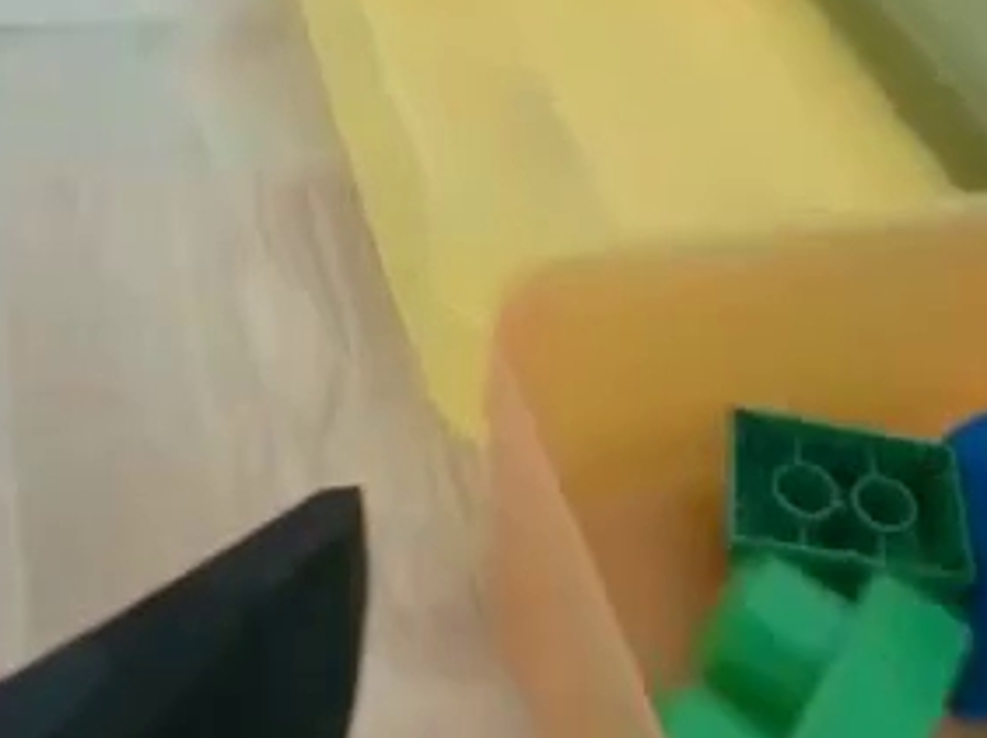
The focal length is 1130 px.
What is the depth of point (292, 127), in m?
0.290
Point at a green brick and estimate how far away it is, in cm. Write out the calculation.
Position in the image: (841, 494)
Edge pixels: (731, 490), (965, 529)
Span in the image = sqrt((965 - 731)^2 + (529 - 490)^2) = 237 px
Physical span: about 4.7 cm
Distance = focal length * physical span / span in the image = 1130 * 4.7 / 237 = 22.4 cm
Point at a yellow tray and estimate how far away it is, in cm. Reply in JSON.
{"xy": [694, 19], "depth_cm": 35.6}
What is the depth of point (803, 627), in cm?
19.4
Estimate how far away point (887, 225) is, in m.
0.209
